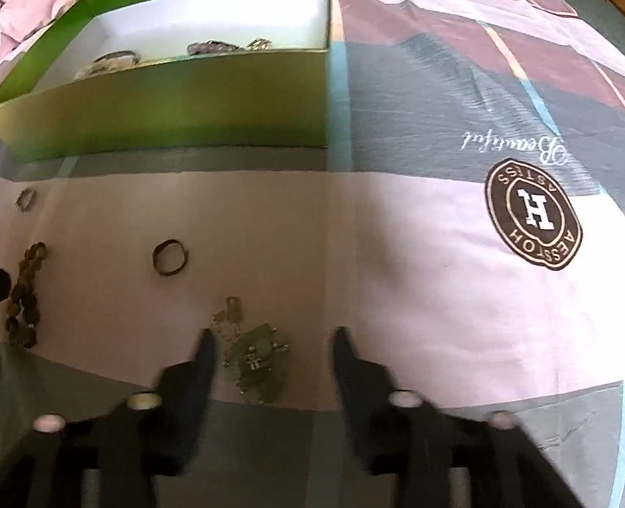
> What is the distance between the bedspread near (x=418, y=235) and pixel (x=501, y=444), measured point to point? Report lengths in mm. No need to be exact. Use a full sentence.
The Euclidean distance from the bedspread near (x=418, y=235) to pixel (x=501, y=444) measures 131 mm.
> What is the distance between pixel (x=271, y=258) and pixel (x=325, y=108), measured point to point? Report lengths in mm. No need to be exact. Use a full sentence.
The Euclidean distance from pixel (x=271, y=258) to pixel (x=325, y=108) measures 87 mm.
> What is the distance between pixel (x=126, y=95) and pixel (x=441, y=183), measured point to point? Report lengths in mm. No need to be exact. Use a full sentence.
The Euclidean distance from pixel (x=126, y=95) to pixel (x=441, y=183) measures 197 mm.
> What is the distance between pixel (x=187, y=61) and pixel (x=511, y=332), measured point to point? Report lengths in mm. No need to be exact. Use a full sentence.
The Euclidean distance from pixel (x=187, y=61) to pixel (x=511, y=332) measures 221 mm.
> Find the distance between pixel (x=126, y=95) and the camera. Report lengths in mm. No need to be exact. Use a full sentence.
The camera is separated from pixel (x=126, y=95) by 160 mm.
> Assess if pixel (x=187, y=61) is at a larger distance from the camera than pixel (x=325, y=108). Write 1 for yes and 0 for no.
0
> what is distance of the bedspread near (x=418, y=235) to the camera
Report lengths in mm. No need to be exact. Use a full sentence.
Looking through the camera, the bedspread near (x=418, y=235) is about 179 mm away.
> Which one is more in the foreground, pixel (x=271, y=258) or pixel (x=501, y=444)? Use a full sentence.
Of pixel (x=501, y=444) and pixel (x=271, y=258), the one nearer the lens is pixel (x=501, y=444).
